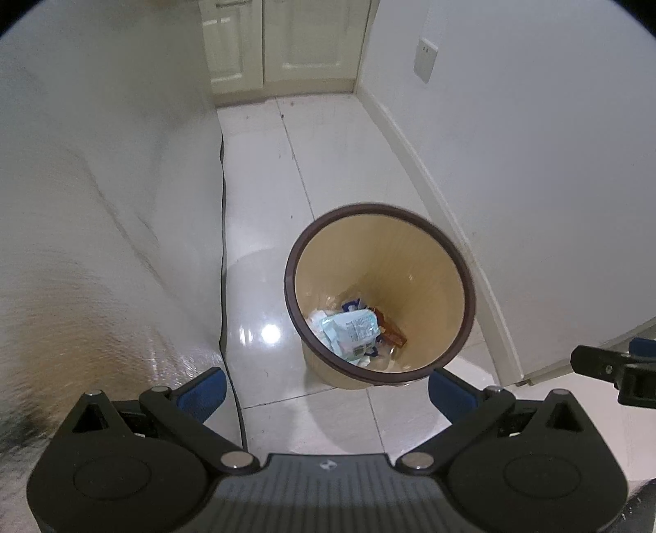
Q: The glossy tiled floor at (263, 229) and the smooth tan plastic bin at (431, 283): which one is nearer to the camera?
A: the smooth tan plastic bin
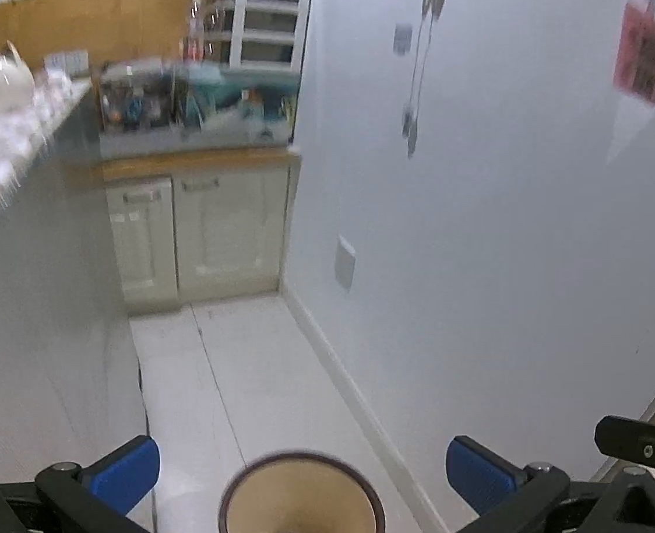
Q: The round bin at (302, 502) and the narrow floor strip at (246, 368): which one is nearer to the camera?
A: the round bin
